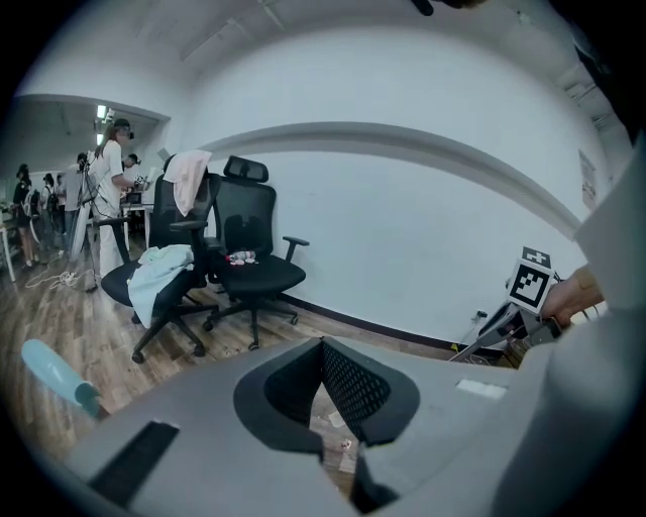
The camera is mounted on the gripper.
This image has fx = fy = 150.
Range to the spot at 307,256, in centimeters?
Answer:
Around 123.8 centimeters
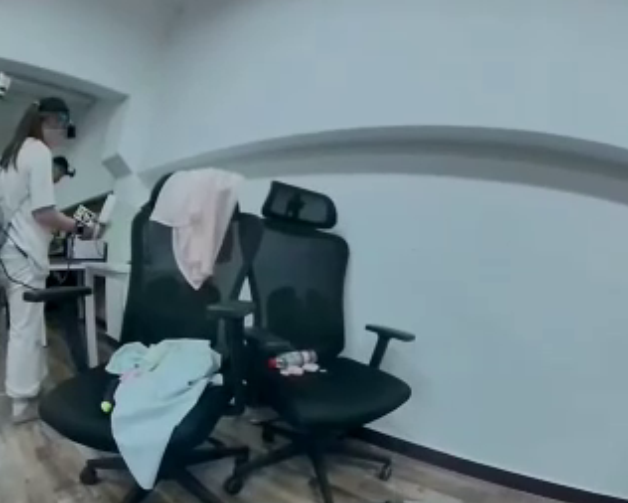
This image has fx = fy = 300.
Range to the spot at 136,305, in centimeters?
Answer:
Around 107.6 centimeters
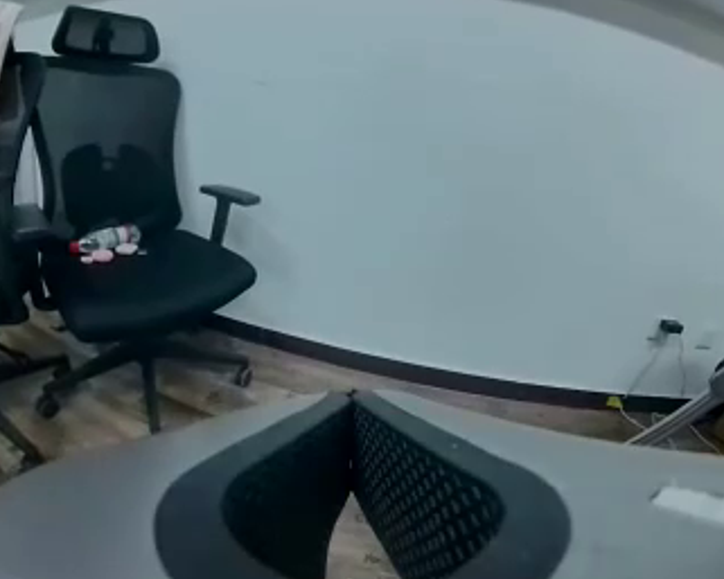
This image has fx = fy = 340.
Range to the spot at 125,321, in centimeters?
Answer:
Around 65.7 centimeters
